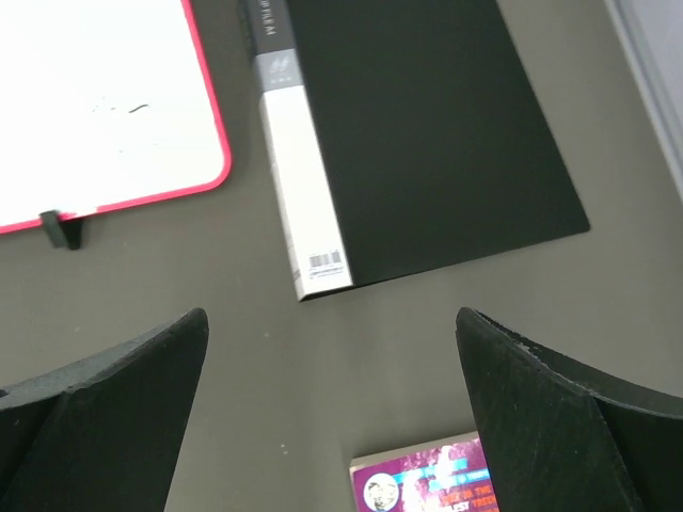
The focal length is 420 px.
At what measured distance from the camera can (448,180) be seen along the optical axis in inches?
13.65

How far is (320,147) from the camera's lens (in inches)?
13.90

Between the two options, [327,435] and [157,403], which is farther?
[327,435]

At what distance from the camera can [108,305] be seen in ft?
1.142

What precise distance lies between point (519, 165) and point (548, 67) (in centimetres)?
10.5

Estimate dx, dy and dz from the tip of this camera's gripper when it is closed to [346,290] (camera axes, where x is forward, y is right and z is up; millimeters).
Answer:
(187, 8, -5)

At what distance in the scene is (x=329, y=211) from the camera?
336mm

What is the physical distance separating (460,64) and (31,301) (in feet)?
1.419

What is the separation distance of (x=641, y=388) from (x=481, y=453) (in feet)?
0.736

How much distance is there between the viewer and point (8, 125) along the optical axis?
31.5cm

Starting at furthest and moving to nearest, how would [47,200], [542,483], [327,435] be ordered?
1. [47,200]
2. [327,435]
3. [542,483]

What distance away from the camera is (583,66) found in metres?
0.373

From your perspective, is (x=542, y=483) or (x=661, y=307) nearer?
(x=542, y=483)

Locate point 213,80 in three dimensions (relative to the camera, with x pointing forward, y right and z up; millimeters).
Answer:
(398, -122, 172)

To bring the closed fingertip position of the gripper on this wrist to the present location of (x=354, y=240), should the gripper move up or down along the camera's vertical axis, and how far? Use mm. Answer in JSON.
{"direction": "up", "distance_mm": 35}

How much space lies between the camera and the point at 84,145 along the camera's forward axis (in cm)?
32.3

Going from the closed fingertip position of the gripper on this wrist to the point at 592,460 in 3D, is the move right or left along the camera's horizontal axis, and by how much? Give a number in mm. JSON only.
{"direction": "right", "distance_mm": 47}

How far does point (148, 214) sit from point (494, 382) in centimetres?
33.7

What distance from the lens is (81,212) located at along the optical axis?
341mm

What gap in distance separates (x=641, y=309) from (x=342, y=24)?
1.185 feet

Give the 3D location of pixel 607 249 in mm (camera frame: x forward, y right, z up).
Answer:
(329, 212, 8)

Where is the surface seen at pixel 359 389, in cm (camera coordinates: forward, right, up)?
(31.6, 1.3, -9.8)

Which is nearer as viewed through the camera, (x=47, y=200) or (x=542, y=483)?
(x=542, y=483)

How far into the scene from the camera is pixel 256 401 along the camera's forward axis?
319 millimetres

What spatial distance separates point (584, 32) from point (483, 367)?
0.400m

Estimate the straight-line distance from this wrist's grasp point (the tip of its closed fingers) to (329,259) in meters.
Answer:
0.178

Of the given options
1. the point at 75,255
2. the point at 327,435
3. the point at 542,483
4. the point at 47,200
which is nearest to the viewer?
the point at 542,483
